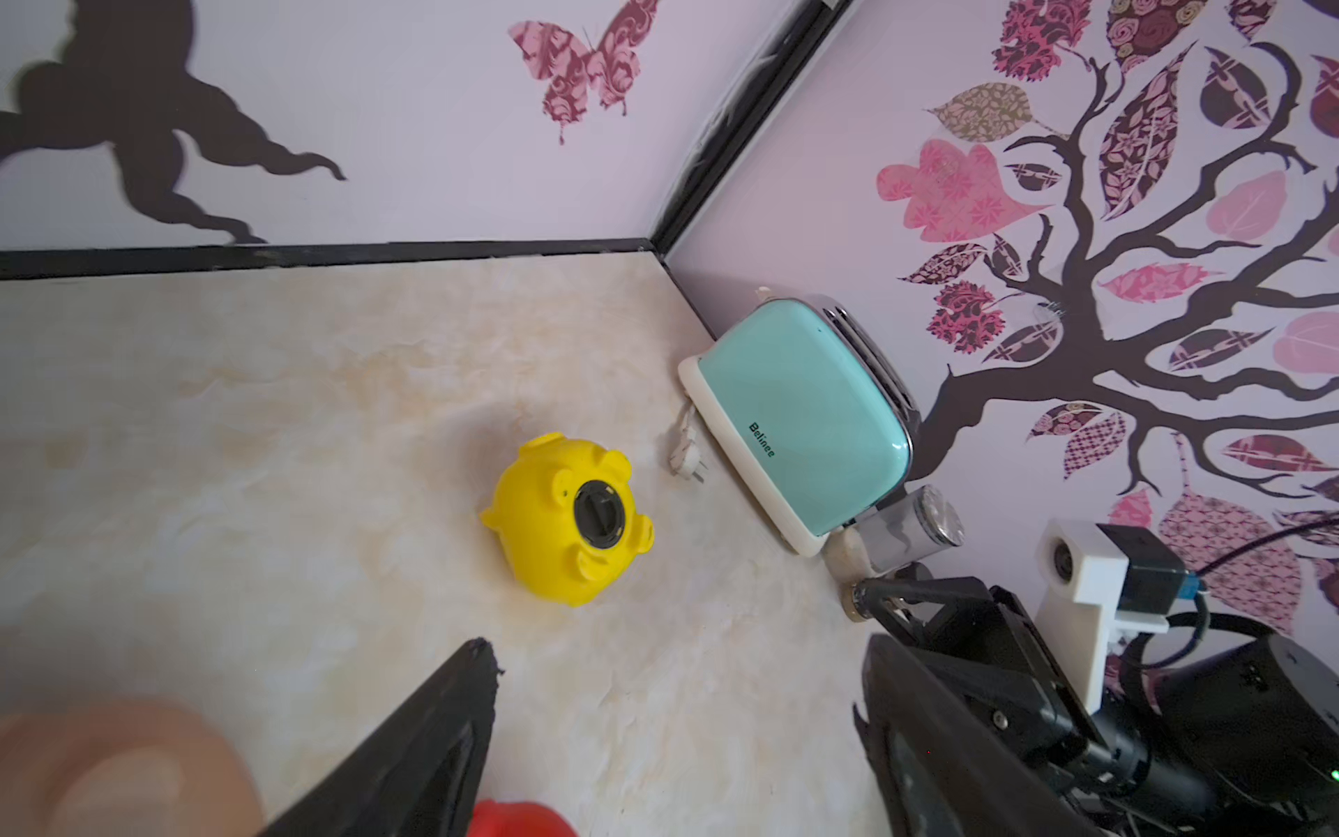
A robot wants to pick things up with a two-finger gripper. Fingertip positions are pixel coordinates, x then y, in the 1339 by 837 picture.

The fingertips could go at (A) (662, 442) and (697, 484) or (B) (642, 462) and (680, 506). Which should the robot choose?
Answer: A

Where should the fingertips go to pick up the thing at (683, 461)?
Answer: [[656, 444], [701, 474]]

